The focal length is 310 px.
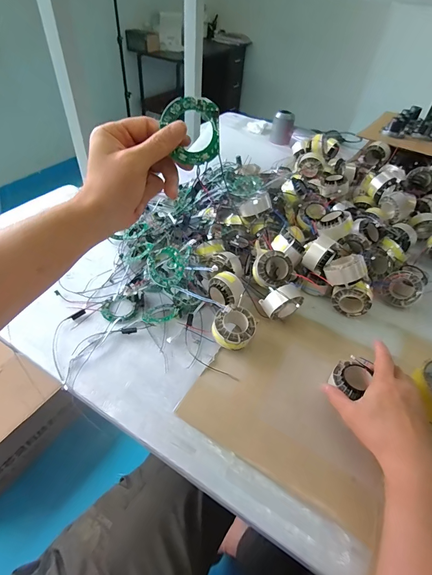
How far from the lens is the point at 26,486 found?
3.284 ft

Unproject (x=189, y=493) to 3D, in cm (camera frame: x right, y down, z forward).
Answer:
(-4.1, 31.3, 46.9)

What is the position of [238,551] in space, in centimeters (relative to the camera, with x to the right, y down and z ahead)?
(5.6, 65.0, 76.0)

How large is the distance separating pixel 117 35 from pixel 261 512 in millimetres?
2909

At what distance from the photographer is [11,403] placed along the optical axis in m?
0.93

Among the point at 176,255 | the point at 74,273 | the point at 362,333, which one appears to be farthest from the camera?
the point at 74,273

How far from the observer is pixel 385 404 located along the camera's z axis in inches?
14.12

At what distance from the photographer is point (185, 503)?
462 millimetres

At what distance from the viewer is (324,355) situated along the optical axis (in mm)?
519

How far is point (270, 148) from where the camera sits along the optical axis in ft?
3.75

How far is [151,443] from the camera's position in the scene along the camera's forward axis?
1.316ft

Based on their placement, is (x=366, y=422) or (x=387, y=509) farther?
(x=366, y=422)

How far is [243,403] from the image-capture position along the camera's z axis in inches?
17.68

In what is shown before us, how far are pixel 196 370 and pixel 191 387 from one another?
2.7 centimetres

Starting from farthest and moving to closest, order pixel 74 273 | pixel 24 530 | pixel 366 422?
pixel 24 530 > pixel 74 273 > pixel 366 422

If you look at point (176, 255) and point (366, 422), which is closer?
point (366, 422)

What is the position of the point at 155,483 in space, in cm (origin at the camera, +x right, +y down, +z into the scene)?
(-9.5, 30.7, 48.3)

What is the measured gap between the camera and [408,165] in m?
0.90

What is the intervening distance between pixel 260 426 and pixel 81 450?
0.89 metres

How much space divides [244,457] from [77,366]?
270 mm

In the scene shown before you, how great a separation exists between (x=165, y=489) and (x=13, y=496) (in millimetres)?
845

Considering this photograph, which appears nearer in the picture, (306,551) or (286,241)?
(306,551)

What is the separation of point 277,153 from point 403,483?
1.05m
